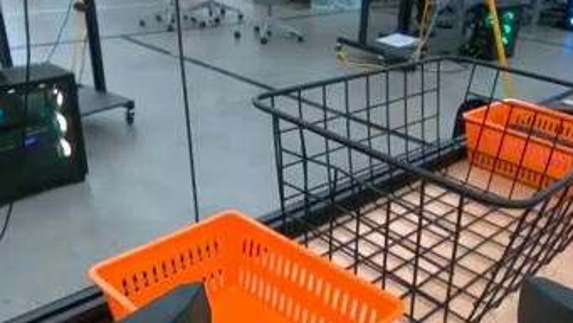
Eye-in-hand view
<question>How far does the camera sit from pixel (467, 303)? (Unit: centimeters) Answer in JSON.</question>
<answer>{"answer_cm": 38.1}</answer>
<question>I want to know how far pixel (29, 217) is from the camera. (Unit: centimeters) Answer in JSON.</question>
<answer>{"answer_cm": 199.0}</answer>
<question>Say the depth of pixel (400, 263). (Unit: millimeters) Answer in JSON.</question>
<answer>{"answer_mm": 425}</answer>
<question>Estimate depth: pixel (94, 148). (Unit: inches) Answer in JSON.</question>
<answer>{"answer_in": 100.2}</answer>
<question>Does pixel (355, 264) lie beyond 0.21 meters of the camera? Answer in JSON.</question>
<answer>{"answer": true}</answer>
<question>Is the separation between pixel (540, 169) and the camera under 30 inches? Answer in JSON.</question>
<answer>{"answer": true}</answer>
